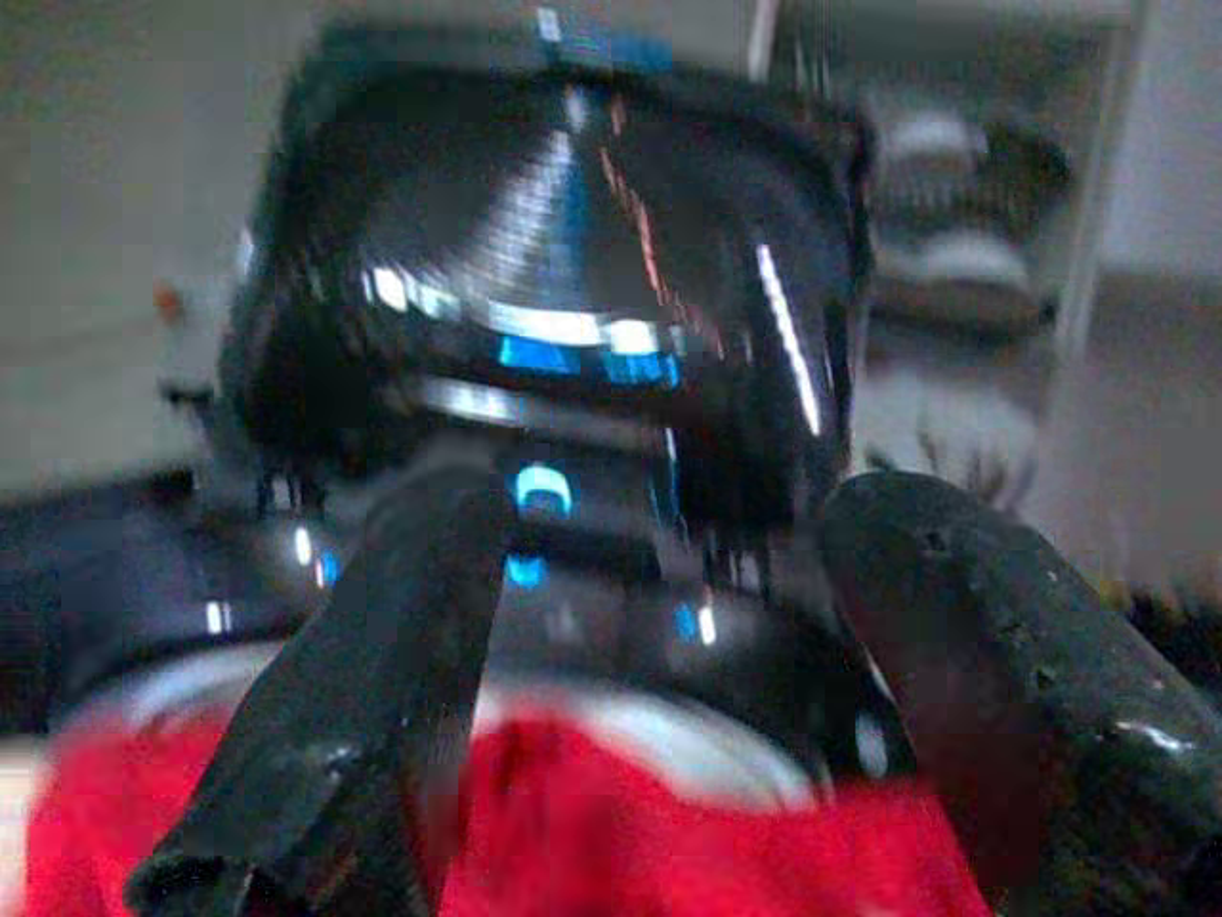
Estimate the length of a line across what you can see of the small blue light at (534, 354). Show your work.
Physical size: about 5.5 cm
Endpoints: (501, 350), (577, 361)
Size in the image = sqrt((577 - 501)^2 + (361 - 350)^2) = 77 px
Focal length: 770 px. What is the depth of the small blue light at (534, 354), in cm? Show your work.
Distance = focal length * physical size / size in the image = 770 * 5.5 / 77 = 55.0 cm
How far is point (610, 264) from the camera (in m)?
0.568
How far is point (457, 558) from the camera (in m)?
0.078
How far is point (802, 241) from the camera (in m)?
0.585
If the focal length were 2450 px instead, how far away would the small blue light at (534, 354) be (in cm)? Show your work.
Distance = focal length * physical size / size in the image = 2450 * 5.5 / 77 = 175.0 cm
